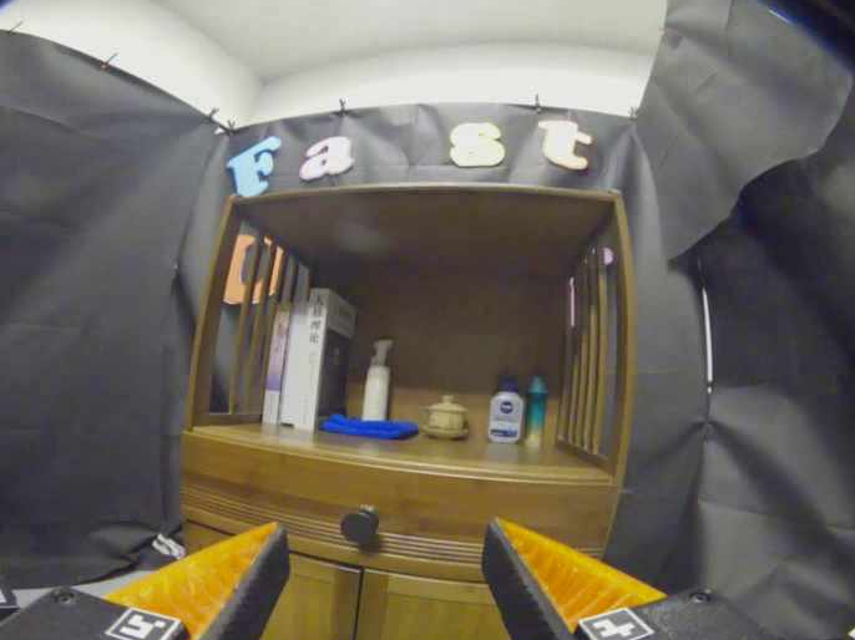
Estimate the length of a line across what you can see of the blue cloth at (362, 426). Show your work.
Physical size ~ 15.6 cm
Edge pixels: (323, 423), (416, 432)
Size in the image = sqrt((416 - 323)**2 + (432 - 423)**2) = 93 px
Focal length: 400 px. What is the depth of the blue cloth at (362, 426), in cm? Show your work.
Depth = focal length * physical size / size in the image = 400 * 15.6 / 93 = 67.1 cm
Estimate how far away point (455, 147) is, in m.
1.164
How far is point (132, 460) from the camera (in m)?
1.095
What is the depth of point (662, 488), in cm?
81.5
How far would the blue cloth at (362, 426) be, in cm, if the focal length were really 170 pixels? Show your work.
Depth = focal length * physical size / size in the image = 170 * 15.6 / 93 = 28.5 cm
